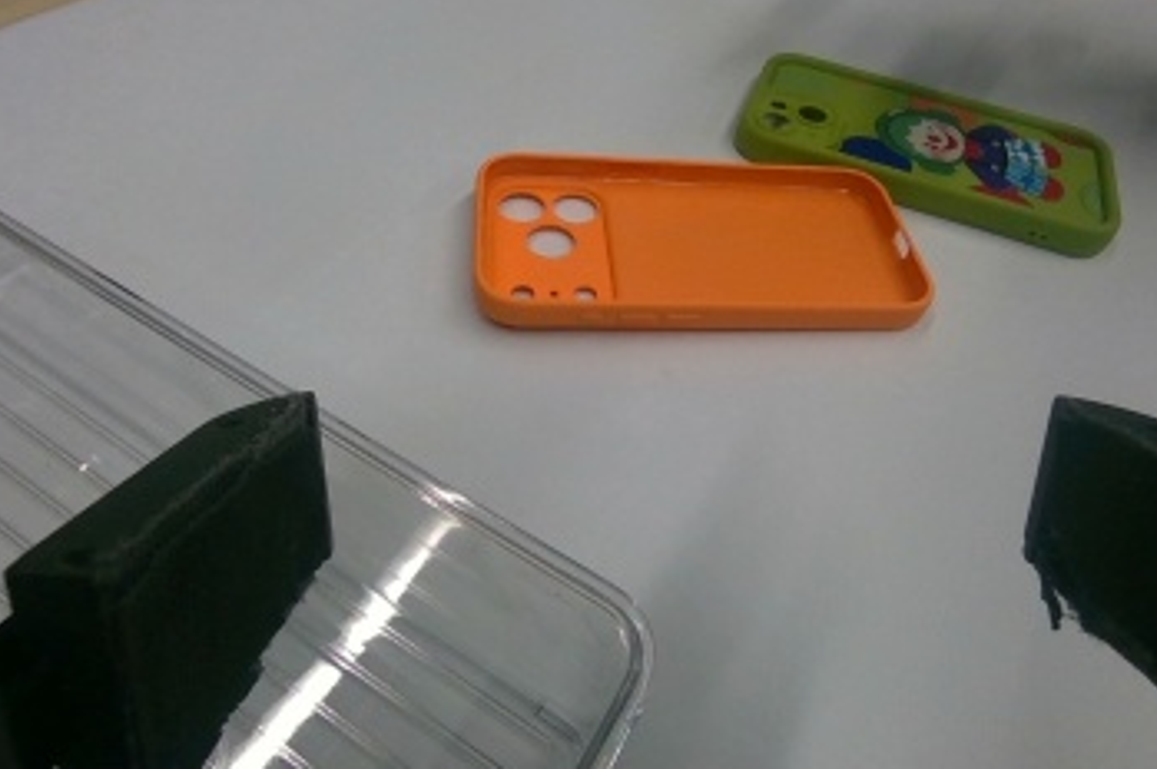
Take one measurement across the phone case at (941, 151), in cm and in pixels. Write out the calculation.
Physical size ≈ 14.9 cm
Endpoints: (749, 94), (1118, 204)
Apparent size = √((1118 - 749)² + (204 - 94)²) = 385 px
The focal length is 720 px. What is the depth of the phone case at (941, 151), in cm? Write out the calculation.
Depth = focal length × physical size / apparent size = 720 × 14.9 / 385 = 27.9 cm
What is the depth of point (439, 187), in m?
0.263
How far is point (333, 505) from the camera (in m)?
0.181
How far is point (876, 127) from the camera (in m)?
0.294
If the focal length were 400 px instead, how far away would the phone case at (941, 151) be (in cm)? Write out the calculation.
Depth = focal length × physical size / apparent size = 400 × 14.9 / 385 = 15.5 cm
